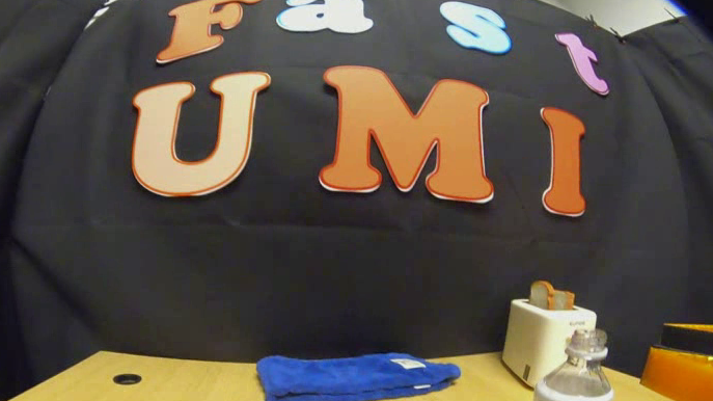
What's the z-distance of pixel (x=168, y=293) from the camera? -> About 540 mm.
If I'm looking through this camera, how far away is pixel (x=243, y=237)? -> About 574 mm.
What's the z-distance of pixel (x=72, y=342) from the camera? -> Maybe 483 mm.
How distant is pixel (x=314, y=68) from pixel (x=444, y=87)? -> I get 275 mm.
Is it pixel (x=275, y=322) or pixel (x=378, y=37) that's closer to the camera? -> Going with pixel (x=275, y=322).
